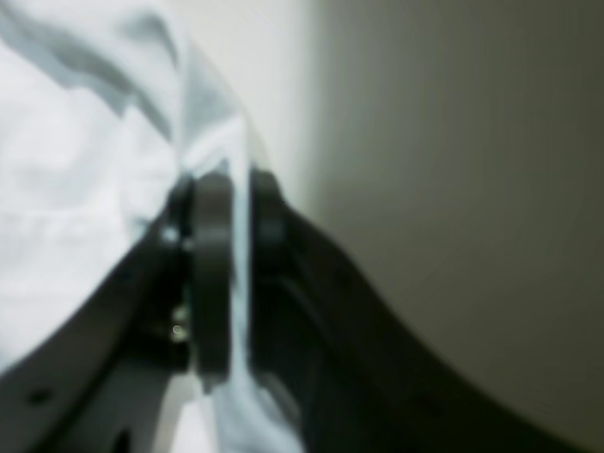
Q1. which one closer to camera, the point at (296, 283) or the point at (443, 211)? Reply in plain English.
A1. Pretty sure it's the point at (296, 283).

Q2. What distance is there between the point at (20, 333) and the point at (485, 346) in cm? Reply in plain English.
A2. They're about 11.3 cm apart.

Q3. camera to the point at (287, 77) distance pls
Answer in cm. Reply in plain English.
A3. It's roughly 11.4 cm from the lens.

